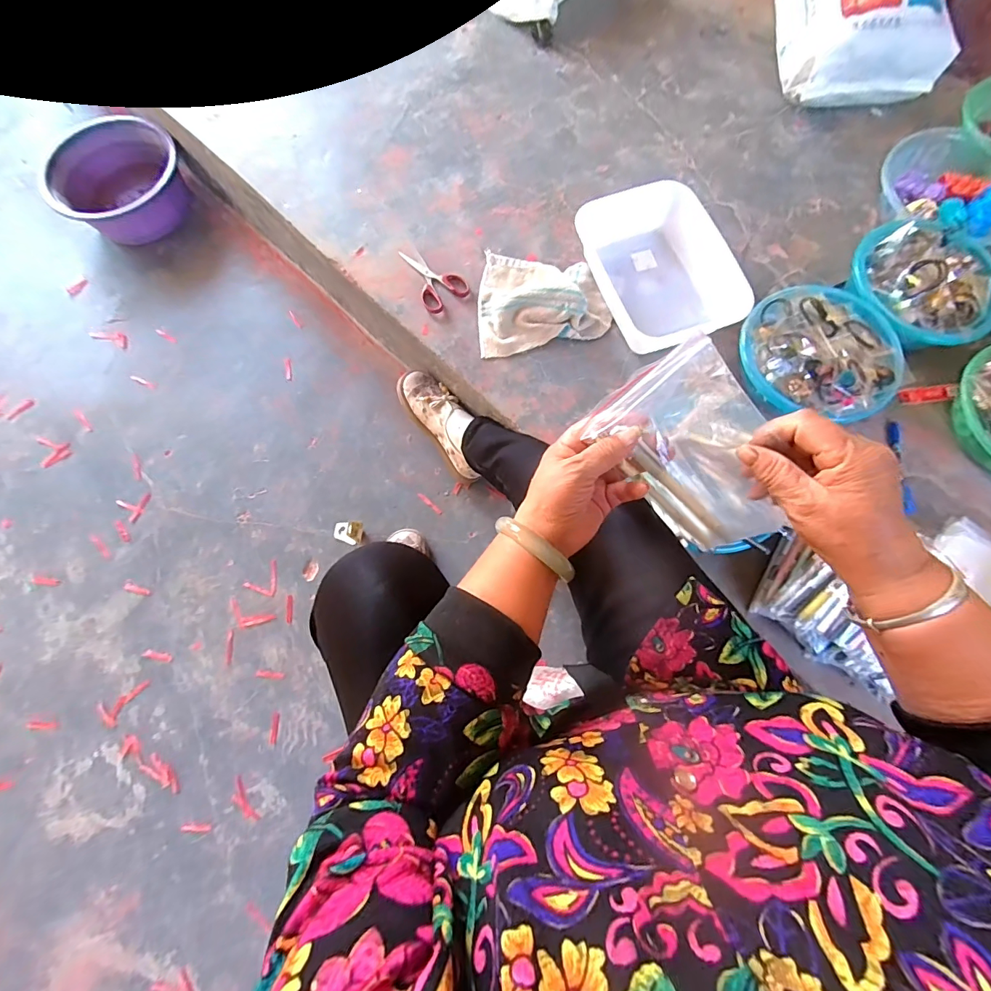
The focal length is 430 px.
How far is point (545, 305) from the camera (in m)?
0.717
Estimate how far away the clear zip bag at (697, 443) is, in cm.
34.0
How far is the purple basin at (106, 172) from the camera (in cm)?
100.1
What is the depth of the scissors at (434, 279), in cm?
78.0
